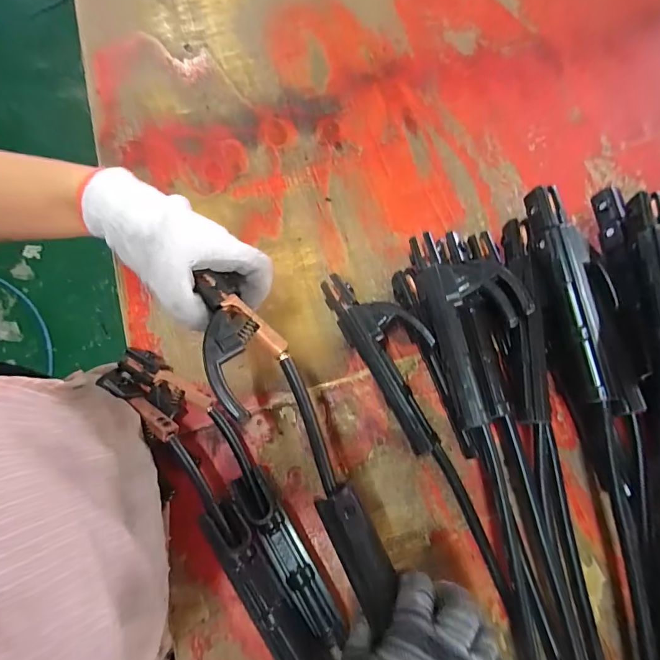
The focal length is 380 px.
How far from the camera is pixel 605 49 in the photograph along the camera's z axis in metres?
0.517

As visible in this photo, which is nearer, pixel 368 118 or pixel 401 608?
pixel 401 608

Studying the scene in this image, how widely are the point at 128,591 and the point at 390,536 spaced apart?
0.709 feet

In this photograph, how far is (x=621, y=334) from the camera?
0.342 m

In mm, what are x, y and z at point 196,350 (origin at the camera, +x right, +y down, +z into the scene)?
(-140, 22, 406)

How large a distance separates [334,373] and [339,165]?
0.259m

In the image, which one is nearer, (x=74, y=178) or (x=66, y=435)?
(x=66, y=435)

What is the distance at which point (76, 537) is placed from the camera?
196mm

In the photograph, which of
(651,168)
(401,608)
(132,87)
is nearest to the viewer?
(401,608)

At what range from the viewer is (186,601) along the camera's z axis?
337 mm

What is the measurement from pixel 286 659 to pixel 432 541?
15.3cm

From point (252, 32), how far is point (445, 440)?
1.954ft

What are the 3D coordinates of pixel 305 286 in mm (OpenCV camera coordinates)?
(-26, -47, 423)

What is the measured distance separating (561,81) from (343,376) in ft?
1.606

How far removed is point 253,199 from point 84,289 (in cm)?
115.9

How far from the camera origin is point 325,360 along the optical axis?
397 mm

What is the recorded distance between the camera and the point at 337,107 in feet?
1.665

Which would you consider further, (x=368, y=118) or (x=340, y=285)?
(x=368, y=118)

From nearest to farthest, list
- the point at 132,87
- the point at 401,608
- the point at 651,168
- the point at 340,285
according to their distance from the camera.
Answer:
the point at 401,608
the point at 340,285
the point at 651,168
the point at 132,87

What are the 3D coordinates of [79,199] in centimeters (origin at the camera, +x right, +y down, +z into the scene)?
(-17.3, -9.0, 27.3)

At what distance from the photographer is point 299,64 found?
0.524 m

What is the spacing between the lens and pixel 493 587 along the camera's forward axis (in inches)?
13.16

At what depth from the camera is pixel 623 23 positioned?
0.530 meters
